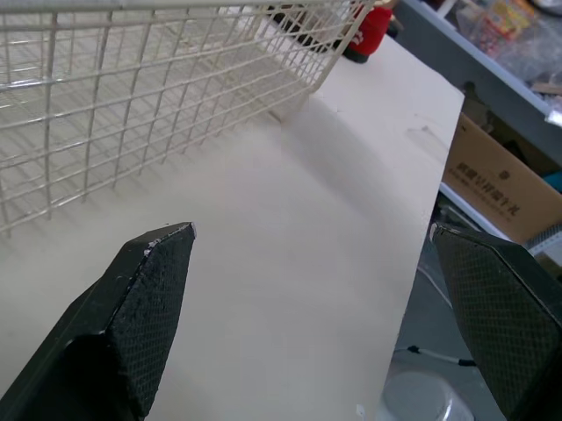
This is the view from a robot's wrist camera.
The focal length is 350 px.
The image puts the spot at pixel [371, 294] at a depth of 221 millimetres.
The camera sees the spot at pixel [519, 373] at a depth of 65 millimetres.
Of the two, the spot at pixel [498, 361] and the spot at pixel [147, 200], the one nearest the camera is the spot at pixel [498, 361].
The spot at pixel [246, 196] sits 221 millimetres from the camera.
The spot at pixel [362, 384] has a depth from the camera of 179 millimetres.
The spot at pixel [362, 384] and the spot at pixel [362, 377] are 4 millimetres apart.
